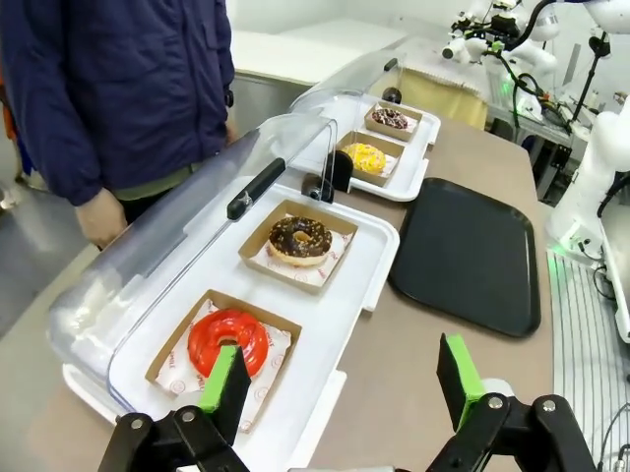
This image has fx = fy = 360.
Euclidean the surface at (38, 328)–the surface at (237, 22):
1764 mm
nearer to lens (the surface at (295, 65) / the surface at (237, 22)):
The surface at (295, 65)
the surface at (38, 328) distance from viewpoint:
1240 mm
est. distance the surface at (605, 358) to the surface at (26, 97):
1239 mm
sensor-to-surface at (430, 430) distance:
363 mm
range offset the surface at (605, 358) behind the surface at (102, 322):
345 mm
